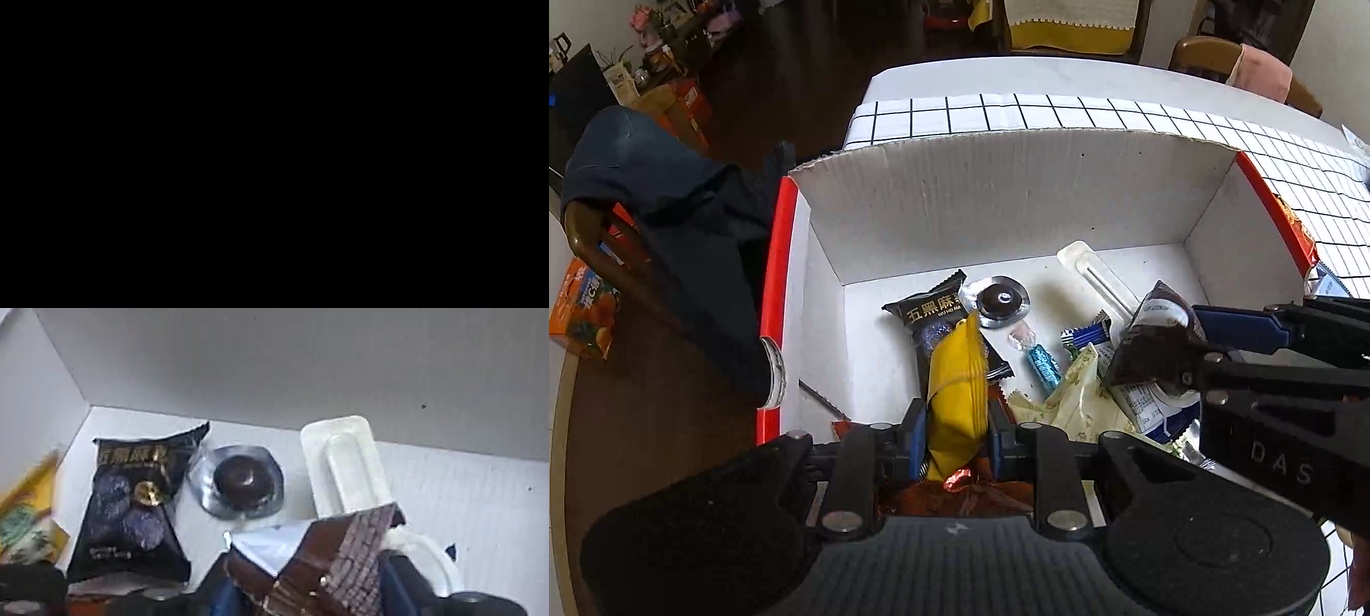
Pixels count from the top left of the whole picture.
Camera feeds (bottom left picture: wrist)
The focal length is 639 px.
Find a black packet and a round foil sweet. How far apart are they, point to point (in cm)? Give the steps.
Black packet: at (131, 506), depth ≈ 25.2 cm
Round foil sweet: at (241, 480), depth ≈ 27.3 cm
Gap across the image ≈ 4.4 cm
Depth gap = 27.3 - 25.2 = 2.1 cm
Straight-line distance = sqrt(gap across the image^2 + depth gap^2) = sqrt(4.4^2 + 2.1^2) = 4.9 cm
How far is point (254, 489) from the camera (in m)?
0.271
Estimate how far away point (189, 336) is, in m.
0.267
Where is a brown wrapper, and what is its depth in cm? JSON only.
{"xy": [329, 573], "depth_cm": 13.1}
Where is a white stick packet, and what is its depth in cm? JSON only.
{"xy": [343, 467], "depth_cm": 22.7}
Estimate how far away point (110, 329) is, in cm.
27.8
